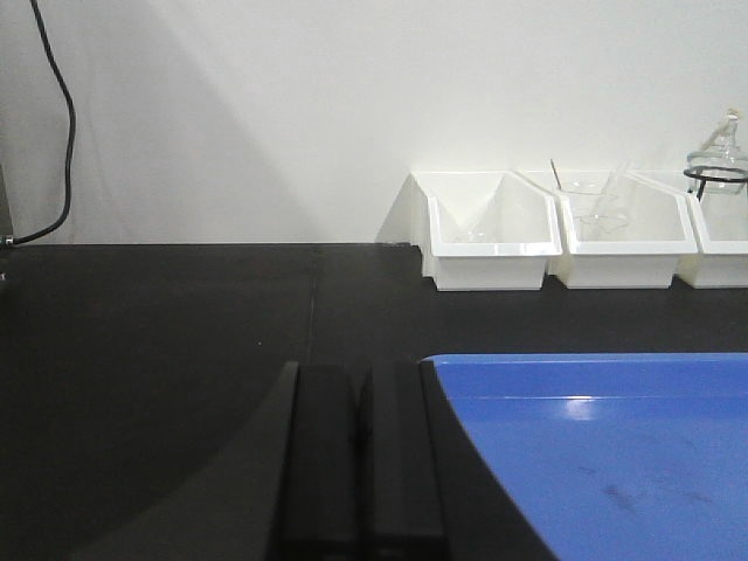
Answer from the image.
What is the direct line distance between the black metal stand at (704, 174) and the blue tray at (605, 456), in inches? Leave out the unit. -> 19.7
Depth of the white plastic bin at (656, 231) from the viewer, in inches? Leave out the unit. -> 28.8
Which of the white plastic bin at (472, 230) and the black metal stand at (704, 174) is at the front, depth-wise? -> black metal stand
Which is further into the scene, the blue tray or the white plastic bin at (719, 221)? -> white plastic bin
